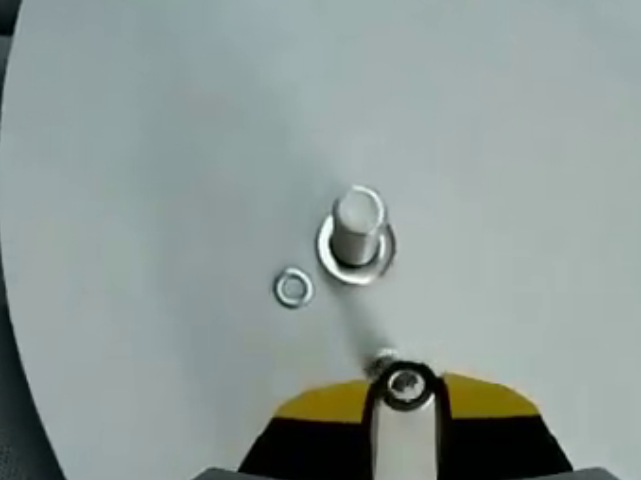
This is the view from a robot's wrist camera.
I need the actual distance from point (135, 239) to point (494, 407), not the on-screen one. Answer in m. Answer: about 0.192 m
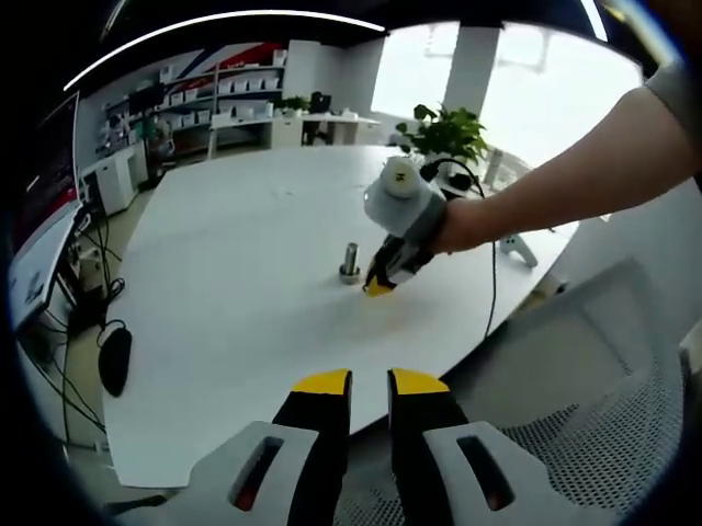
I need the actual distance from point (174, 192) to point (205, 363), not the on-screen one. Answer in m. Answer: about 0.676 m
